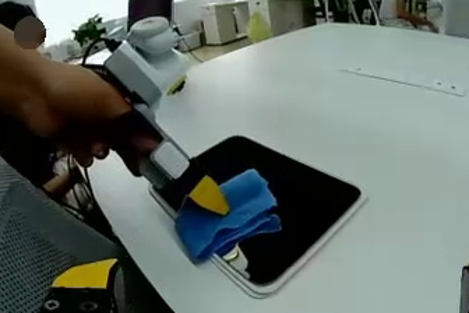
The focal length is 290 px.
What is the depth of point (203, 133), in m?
0.476
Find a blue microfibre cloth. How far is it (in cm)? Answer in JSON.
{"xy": [210, 234], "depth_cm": 26.3}
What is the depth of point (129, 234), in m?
0.290
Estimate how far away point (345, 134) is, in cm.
42.3
